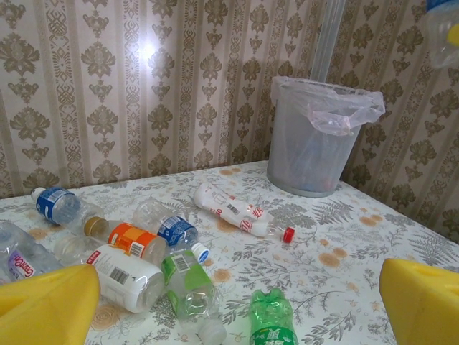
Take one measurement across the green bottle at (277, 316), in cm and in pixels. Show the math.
Real size ≈ 5.6 cm
Edges: (250, 317), (292, 316)
Apparent size = √((292 - 250)² + (317 - 316)²) = 42 px
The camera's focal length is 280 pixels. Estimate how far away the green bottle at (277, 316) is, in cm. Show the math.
Depth = focal length · real size / apparent size = 280 · 5.6 / 42 = 37.3 cm
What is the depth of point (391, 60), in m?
0.788
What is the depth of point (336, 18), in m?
0.890
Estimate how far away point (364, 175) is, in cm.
91.4
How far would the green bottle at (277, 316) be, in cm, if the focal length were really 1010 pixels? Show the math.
Depth = focal length · real size / apparent size = 1010 · 5.6 / 42 = 134.7 cm
